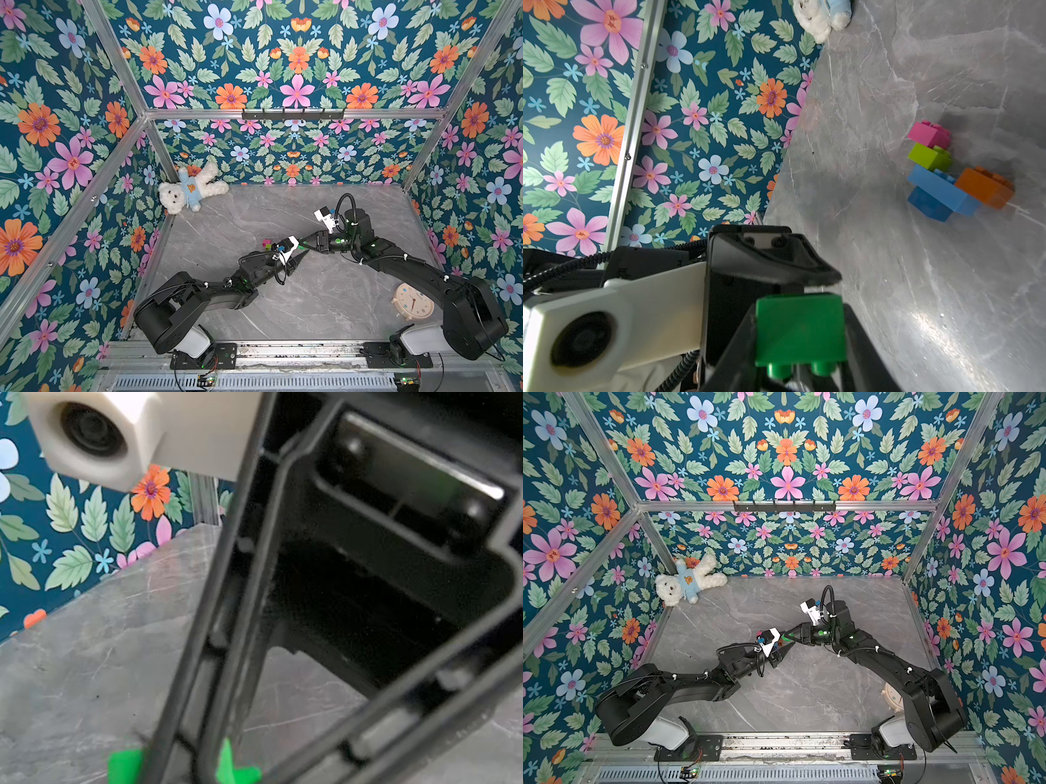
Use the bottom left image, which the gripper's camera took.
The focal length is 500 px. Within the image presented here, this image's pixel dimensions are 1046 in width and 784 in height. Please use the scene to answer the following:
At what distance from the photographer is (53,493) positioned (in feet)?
1.941

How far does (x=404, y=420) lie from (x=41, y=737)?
419 mm

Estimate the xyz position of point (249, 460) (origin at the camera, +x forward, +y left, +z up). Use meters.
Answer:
(0.091, 0.003, 0.022)

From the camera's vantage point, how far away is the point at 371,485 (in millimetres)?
90

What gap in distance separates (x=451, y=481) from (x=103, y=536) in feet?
2.101

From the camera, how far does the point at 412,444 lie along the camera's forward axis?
0.278 feet

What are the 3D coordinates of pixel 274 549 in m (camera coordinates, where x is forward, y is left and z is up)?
(0.088, -0.002, 0.007)

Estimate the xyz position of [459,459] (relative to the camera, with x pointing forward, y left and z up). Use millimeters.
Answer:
(83, -32, 20)

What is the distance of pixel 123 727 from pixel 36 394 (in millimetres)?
340

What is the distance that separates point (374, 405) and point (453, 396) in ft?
0.047

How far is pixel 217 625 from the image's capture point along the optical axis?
0.085 metres

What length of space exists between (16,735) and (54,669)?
0.088m

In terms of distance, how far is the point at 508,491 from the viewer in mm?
81

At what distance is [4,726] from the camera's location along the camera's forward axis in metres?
0.429

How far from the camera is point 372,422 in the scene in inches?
3.44

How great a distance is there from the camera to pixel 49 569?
605 mm

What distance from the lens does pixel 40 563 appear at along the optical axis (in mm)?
594
